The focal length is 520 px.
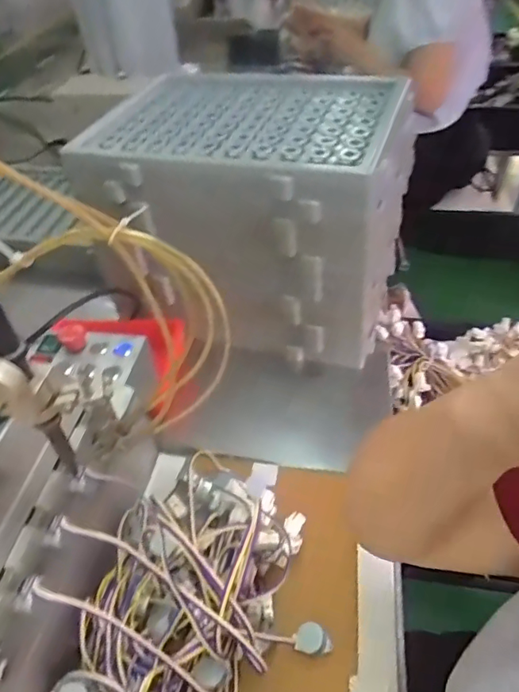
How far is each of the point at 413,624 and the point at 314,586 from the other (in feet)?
0.52

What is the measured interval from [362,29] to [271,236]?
4.227 feet

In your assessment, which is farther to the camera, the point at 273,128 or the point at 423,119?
the point at 423,119

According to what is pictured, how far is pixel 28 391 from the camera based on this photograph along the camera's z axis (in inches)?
12.33

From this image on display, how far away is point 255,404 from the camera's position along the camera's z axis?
87.0 centimetres

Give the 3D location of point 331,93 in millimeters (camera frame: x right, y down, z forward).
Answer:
(101, -356, 740)

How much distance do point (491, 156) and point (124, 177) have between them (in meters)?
1.66

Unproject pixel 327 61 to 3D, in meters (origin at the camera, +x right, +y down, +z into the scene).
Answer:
(0.169, -0.707, 1.303)

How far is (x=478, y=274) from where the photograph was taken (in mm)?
1372

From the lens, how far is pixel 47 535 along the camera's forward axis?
380 millimetres

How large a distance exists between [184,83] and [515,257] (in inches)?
37.89

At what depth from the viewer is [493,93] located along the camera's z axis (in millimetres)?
1960

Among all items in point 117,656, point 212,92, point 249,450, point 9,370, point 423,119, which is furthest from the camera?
point 423,119

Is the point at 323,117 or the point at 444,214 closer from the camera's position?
the point at 323,117

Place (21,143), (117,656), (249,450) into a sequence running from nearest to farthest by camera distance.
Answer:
(117,656) < (249,450) < (21,143)

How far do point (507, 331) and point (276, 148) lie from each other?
1.757 ft

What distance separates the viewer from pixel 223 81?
0.80m

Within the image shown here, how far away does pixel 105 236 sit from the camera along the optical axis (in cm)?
32.1

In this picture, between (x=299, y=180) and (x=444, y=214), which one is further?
(x=444, y=214)

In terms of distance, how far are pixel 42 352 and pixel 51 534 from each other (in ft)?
0.93

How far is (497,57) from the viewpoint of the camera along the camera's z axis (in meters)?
2.06

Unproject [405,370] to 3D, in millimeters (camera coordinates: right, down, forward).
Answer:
(223, 38, 798)

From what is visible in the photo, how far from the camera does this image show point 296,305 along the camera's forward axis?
712 millimetres
